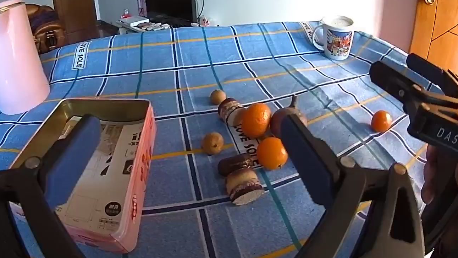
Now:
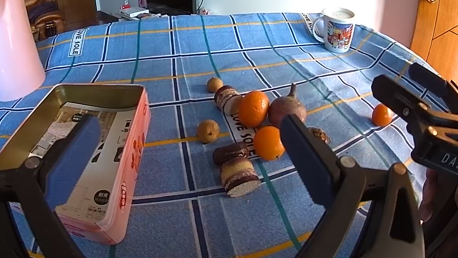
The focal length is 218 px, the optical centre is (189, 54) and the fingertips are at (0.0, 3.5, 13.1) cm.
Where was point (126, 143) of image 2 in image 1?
[135, 157]
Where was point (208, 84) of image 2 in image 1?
[211, 97]
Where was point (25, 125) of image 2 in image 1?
[34, 140]
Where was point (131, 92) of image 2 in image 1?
[136, 106]
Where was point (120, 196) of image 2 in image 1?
[131, 208]
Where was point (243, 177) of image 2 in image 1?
[248, 186]
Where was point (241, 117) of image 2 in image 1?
[244, 128]
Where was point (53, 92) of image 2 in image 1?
[60, 106]
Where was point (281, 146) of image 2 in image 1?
[284, 154]
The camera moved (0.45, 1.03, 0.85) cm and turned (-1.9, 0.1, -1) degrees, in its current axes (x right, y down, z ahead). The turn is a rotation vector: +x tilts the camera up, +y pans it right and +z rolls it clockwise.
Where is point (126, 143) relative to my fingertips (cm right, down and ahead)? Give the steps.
In image 1: (135, 157)
Lens distortion: too large to triangulate
Depth by eye ≈ 18.6 cm
Right of the camera ≈ -6.0 cm
Down from the camera ≈ 8.3 cm
Offset = (right, down, depth) − fingertips = (-6.0, 8.3, 18.6) − (0.0, 3.5, 13.1) = (-6.0, 4.8, 5.5) cm
Between the fingers? no
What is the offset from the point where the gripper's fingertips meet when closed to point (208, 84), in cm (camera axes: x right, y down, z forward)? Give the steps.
In image 1: (211, 97)
Lens distortion: small
Without the rotation = (211, 97) rotated by (1.9, -0.1, 1) degrees = (210, 90)
Parallax in y = 90 − 84 = 6 px, too small to triangulate
Depth by eye ≈ 34.2 cm
Right of the camera ≈ 3.1 cm
Down from the camera ≈ 4.9 cm
Offset = (right, down, depth) − fingertips = (3.1, 4.9, 34.2) − (0.0, 3.5, 13.1) = (3.1, 1.4, 21.1) cm
Between the fingers? no
